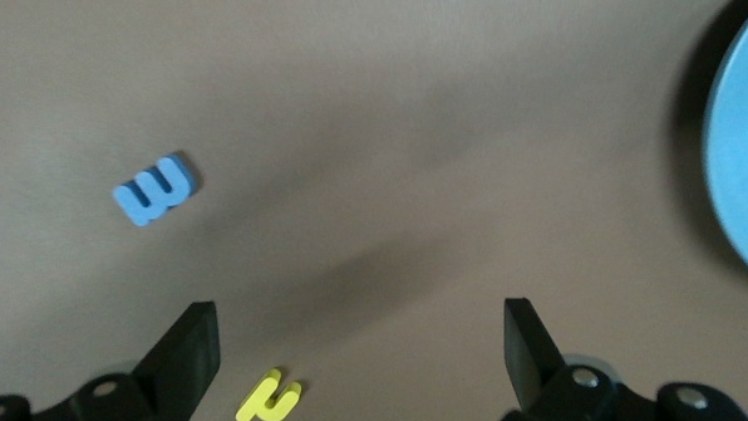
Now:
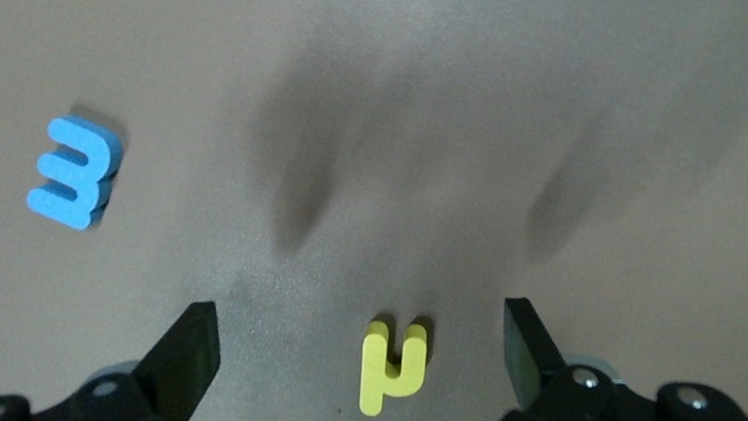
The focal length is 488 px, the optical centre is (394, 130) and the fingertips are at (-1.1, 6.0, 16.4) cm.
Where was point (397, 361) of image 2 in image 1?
[274, 398]
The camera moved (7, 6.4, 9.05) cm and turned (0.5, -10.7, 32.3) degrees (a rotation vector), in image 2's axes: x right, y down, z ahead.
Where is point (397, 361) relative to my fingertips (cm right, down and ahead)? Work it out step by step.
In image 1: (274, 398)
Lens distortion: small
With the camera's turn undone = (274, 398) rotated by (-0.5, 10.7, -32.3) degrees = (525, 401)
Disparity in x = 525 − 397 = 128 px
Pixels from centre = 525 − 394 = 131 px
Depth = (focal length × move right − pixels from centre × move ahead) / disparity = (488 × 7 − 131 × 9.05) / 128 = (3416 − 1185.55) / 128 = 2230.45 / 128 = 17.4 cm
Right of the camera = (x − centre x) × depth / focal length = (397 − 394) × 17.4 / 488 = 0.1 cm
Down from the camera = (y − centre y) × depth / focal length = (361 − 130) × 17.4 / 488 = 8.2 cm
Offset = (right, down, depth) − fingertips = (0.1, 8.2, 17.4) − (-1.1, 6.0, 16.4) = (1.2, 2.2, 1.0) cm
Between the fingers? no
